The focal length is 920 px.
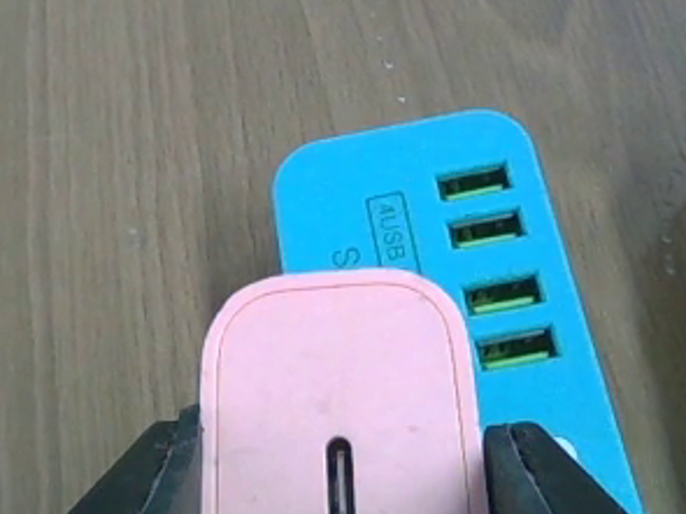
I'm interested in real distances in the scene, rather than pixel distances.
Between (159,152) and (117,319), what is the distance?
0.133ft

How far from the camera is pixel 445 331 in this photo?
3.71 inches

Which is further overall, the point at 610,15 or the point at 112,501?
the point at 610,15

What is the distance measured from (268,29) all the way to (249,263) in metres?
0.06

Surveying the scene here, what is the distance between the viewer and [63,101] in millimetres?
219

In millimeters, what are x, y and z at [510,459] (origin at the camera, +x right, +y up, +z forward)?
(15, -18, 84)

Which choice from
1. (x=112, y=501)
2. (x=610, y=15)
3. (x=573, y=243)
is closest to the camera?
(x=112, y=501)

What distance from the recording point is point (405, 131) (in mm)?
169

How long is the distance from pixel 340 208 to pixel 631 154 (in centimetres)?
7.1

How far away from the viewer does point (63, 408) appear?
0.19 metres

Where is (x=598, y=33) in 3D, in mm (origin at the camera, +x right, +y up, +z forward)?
(60, 52, 209)

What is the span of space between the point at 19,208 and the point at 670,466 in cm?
14.7

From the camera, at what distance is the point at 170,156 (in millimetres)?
209

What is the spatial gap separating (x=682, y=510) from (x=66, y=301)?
12.9 centimetres

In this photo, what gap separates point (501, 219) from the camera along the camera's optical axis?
16.3cm

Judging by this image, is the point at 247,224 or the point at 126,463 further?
the point at 247,224

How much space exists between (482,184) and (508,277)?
0.02 m

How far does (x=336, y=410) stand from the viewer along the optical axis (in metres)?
0.09

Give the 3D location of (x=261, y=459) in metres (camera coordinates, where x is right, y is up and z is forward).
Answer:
(-0.008, -0.019, 0.091)

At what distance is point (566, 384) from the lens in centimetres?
14.8

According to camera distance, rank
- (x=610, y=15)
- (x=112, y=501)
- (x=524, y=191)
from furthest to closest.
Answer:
(x=610, y=15) > (x=524, y=191) > (x=112, y=501)

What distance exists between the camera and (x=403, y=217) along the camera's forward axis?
16.2cm

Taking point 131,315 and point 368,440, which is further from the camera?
point 131,315
